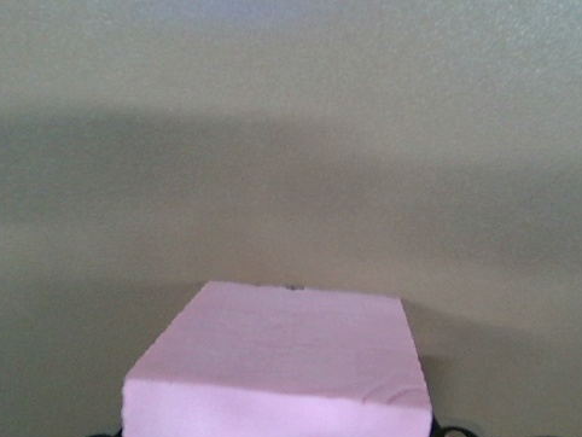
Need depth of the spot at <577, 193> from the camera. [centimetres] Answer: 13.2 cm from the camera.
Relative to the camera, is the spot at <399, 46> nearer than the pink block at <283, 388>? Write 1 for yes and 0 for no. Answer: 0
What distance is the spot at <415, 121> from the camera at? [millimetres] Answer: It's about 130 mm away.
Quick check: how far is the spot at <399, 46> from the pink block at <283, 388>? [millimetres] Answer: The distance is about 92 mm.
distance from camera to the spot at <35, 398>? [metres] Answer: The depth is 0.172 m.
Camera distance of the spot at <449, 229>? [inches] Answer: Somewhere near 5.5 in.
